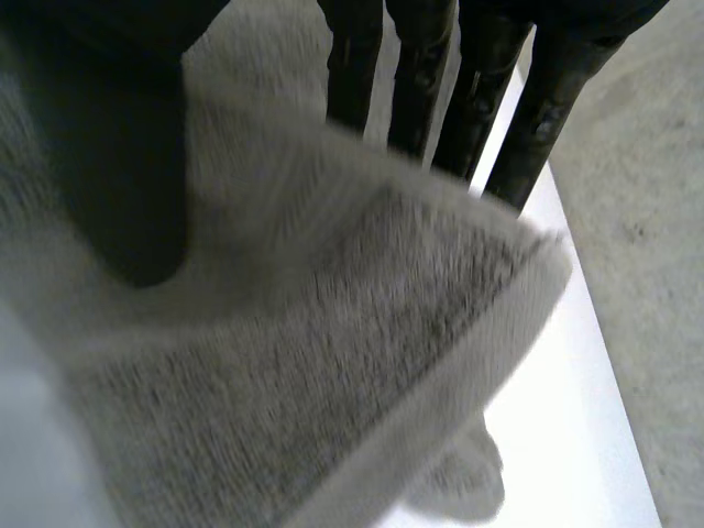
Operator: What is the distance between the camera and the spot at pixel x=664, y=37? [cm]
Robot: 53.1
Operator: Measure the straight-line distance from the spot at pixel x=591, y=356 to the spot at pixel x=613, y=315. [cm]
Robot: 9.6
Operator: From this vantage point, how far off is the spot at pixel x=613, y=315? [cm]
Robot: 55.3
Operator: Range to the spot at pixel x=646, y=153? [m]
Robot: 0.538
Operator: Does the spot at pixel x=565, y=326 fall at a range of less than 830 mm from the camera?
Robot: yes
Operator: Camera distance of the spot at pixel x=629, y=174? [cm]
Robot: 54.9
